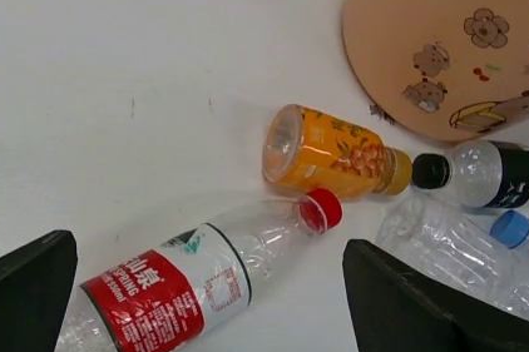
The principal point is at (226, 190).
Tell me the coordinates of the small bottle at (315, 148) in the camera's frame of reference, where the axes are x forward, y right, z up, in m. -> (0.351, 0.063, 0.030)
